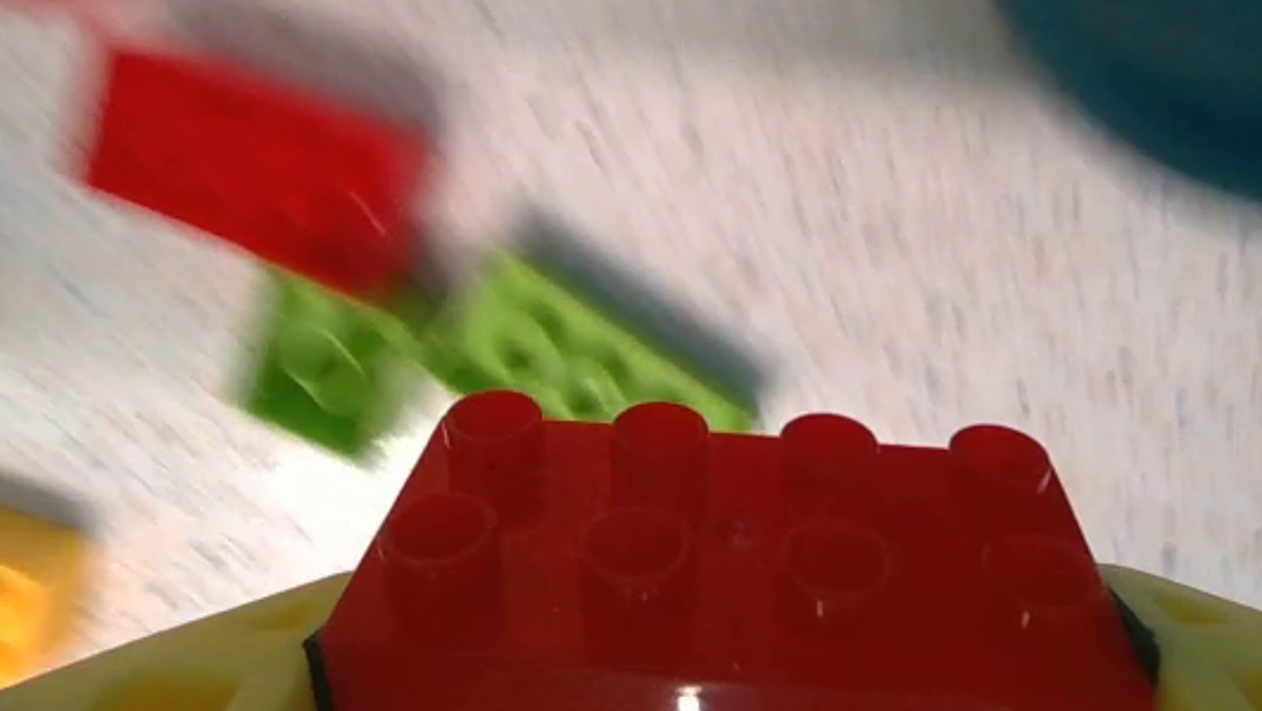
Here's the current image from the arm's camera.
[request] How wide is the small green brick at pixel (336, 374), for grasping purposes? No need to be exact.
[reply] 3 centimetres
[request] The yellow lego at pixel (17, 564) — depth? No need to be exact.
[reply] 21 centimetres
